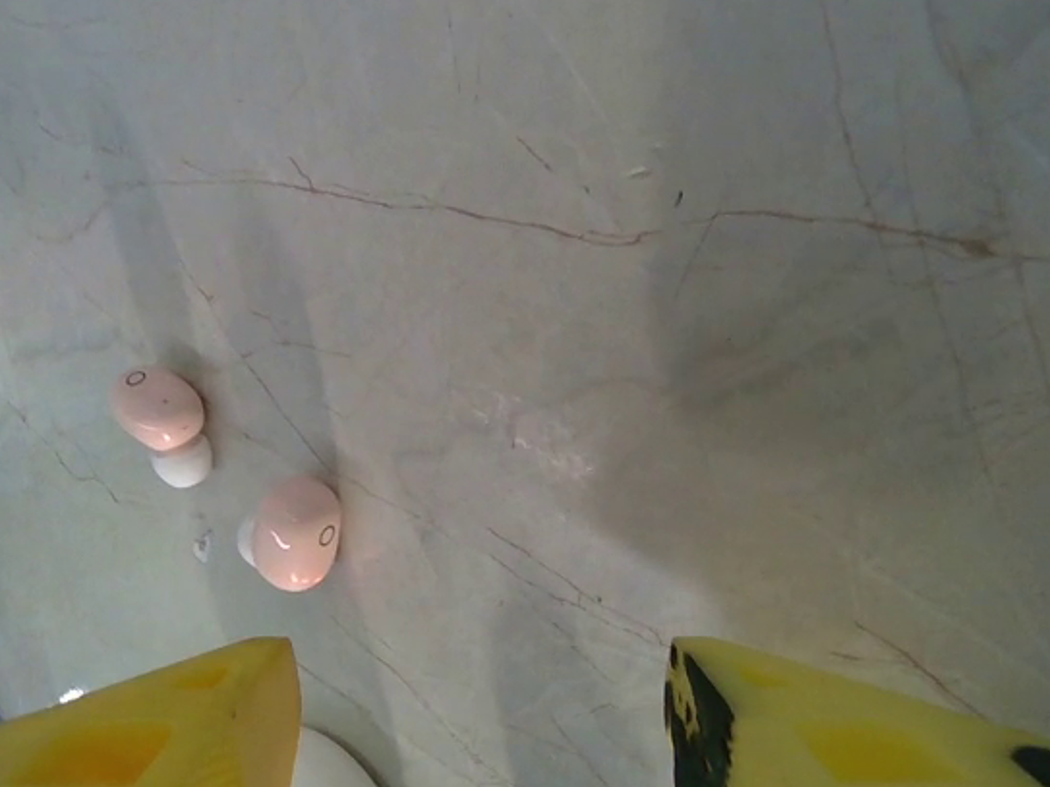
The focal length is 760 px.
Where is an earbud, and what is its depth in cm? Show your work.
Position in the image: (157, 407)
Edges: (130, 372), (206, 472)
Size in pixels = sqrt((206 - 130)^2 + (472 - 372)^2) = 126 px
Physical size ≈ 2.6 cm
Depth = focal length * physical size / size in pixels = 760 * 2.6 / 126 = 15.7 cm
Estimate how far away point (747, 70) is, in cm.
8.3
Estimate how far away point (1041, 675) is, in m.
0.08
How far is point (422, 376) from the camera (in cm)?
12.3
